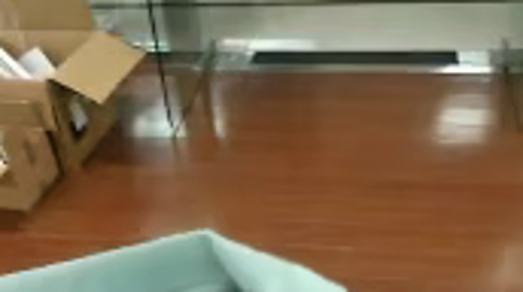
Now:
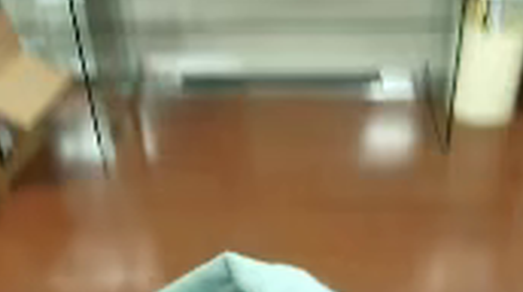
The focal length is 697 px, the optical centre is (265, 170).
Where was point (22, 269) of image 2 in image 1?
[93, 242]
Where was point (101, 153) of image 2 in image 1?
[171, 128]
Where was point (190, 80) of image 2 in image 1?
[262, 55]
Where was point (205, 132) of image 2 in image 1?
[274, 108]
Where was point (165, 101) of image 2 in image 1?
[237, 77]
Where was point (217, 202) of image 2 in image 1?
[284, 180]
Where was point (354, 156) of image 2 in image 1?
[426, 135]
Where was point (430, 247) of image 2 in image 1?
[502, 233]
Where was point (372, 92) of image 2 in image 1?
[448, 68]
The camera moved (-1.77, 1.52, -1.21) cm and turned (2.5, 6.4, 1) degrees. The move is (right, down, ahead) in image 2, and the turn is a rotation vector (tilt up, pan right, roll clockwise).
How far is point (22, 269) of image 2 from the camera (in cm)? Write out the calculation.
Same point in image 1: (93, 242)
Lens distortion: small
Corrected for the turn = (93, 242) rotated by (-2.5, -6.4, -1) degrees = (8, 280)
Parallax in x = 8 - 22 = -14 px
Pixels from centre = 8 - 265 = -257 px
Depth = (focal length * move right - pixels from centre * move ahead) / parallax = (697 * (-1.77) - (-257) * (-1.21)) / (-14) = (-1233.69 - 310.97) / (-14) = -1544.66 / (-14) = 110.3 cm
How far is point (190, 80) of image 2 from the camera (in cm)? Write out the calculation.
Same point in image 1: (262, 55)
Lens distortion: small
Corrected for the turn = (262, 55) rotated by (-2.5, -6.4, -1) degrees = (182, 86)
Parallax in x = 182 - 190 = -8 px, too small to triangulate
Depth by eye: about 161.9 cm
